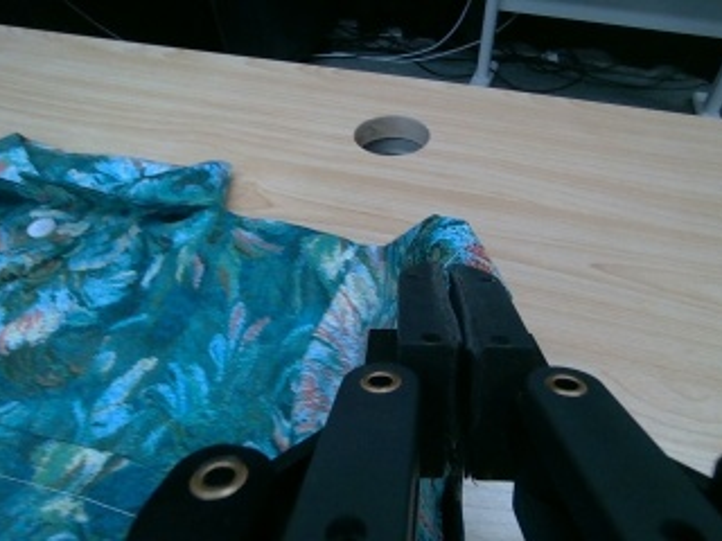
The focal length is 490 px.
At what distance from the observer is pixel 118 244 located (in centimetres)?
25.3

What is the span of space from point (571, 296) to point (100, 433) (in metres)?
0.202

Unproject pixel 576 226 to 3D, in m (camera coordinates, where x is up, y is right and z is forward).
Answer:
(0.024, 0.115, 0.253)

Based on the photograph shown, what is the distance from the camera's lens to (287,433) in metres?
0.176

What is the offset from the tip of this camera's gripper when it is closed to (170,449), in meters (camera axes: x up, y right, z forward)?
(-0.057, -0.085, 0.067)

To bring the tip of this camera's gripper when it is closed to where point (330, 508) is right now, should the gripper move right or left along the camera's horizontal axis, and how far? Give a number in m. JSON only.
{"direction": "left", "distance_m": 0.021}

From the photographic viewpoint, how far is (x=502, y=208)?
0.873 feet

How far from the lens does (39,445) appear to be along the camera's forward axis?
184mm

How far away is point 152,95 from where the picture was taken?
376 mm

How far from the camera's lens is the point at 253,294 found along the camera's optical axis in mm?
214

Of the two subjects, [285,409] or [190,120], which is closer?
[285,409]

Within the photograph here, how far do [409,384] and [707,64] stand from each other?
209.8cm

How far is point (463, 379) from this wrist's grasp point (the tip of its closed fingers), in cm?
3.3

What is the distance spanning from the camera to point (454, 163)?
0.299 m

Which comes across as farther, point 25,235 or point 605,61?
point 605,61

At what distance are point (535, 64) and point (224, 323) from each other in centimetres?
188.2

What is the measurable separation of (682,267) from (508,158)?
4.64 inches

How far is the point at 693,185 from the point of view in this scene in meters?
0.272

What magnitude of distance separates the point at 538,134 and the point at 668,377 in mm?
186

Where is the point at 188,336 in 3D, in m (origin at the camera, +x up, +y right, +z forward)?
(-0.028, -0.073, 0.215)

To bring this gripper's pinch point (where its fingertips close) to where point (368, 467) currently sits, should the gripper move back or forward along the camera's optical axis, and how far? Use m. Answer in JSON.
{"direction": "back", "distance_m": 0.058}

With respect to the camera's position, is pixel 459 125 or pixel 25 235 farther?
pixel 459 125

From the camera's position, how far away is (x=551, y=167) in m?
0.290

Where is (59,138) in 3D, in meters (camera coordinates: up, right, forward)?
(0.087, -0.198, 0.340)

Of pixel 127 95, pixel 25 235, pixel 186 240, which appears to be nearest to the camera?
pixel 186 240

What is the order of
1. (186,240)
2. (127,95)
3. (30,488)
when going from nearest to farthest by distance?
(30,488), (186,240), (127,95)

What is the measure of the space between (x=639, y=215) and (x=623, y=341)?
91 millimetres
